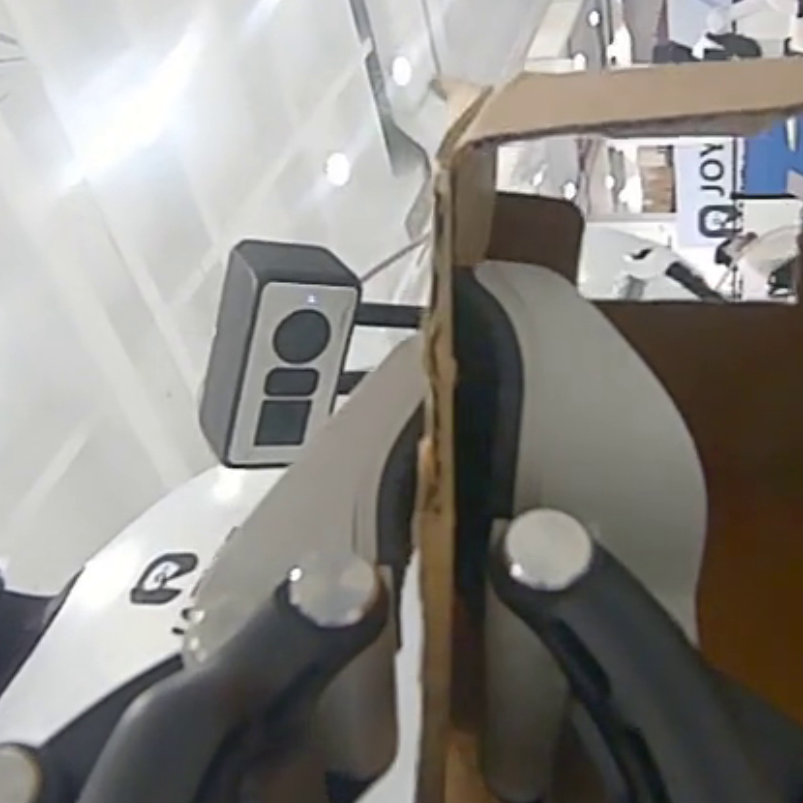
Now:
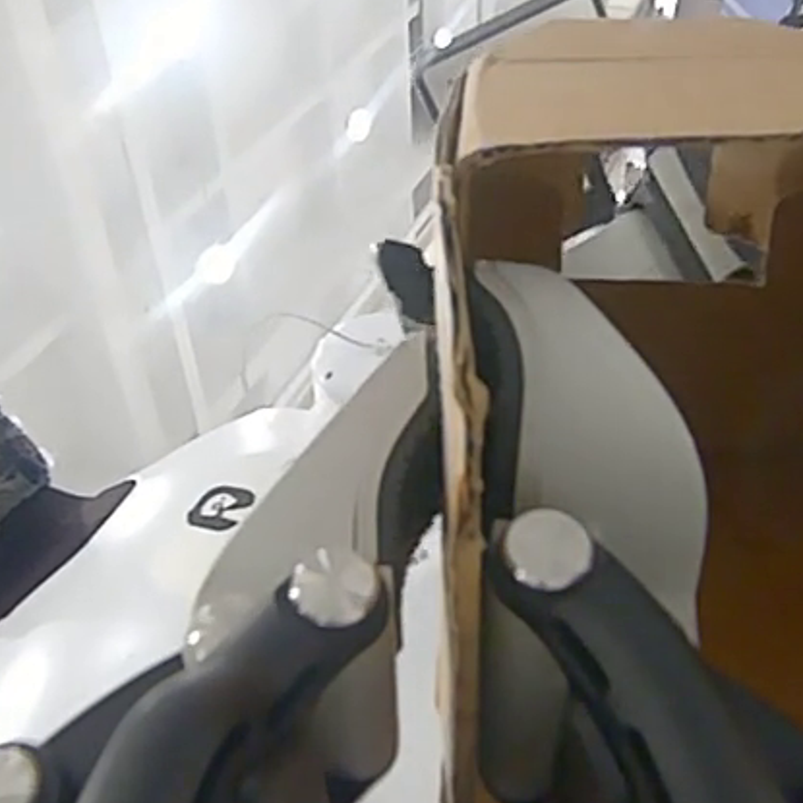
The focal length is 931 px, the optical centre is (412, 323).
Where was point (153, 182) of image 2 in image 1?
[148, 266]
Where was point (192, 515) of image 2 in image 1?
[135, 592]
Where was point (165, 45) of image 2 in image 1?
[131, 131]
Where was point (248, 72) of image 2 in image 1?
[218, 139]
